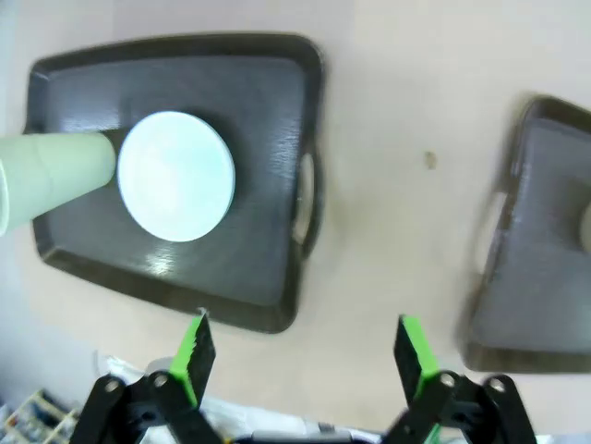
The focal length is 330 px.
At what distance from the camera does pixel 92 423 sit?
68 millimetres

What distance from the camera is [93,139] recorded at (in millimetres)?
300

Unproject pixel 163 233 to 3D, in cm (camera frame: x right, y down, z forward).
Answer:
(-12.1, 0.6, 28.9)

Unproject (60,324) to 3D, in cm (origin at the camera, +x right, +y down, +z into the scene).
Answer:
(-41.4, 16.9, 46.6)

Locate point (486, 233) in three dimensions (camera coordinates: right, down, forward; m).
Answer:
(0.182, 0.006, 0.288)

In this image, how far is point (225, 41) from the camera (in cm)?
26.2

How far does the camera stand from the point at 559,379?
317 mm

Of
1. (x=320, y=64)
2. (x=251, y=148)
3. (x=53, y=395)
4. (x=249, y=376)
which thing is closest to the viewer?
(x=320, y=64)

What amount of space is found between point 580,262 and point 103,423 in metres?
0.412

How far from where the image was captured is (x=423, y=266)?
0.311 m

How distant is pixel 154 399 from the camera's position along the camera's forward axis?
8.7cm

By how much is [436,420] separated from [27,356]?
3.419 m

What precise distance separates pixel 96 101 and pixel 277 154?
0.756ft

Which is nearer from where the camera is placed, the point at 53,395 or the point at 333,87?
the point at 333,87

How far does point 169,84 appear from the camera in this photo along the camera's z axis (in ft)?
0.987

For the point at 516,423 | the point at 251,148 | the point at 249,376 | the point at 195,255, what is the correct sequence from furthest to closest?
1. the point at 249,376
2. the point at 195,255
3. the point at 251,148
4. the point at 516,423

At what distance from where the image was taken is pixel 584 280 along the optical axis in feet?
0.894

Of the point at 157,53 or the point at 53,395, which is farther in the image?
the point at 53,395

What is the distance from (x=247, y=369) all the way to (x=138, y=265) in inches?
7.40

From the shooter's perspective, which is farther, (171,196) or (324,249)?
(324,249)

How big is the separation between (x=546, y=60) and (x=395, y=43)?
0.152 m

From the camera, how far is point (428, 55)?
0.253m

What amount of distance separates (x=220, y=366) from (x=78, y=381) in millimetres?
2482
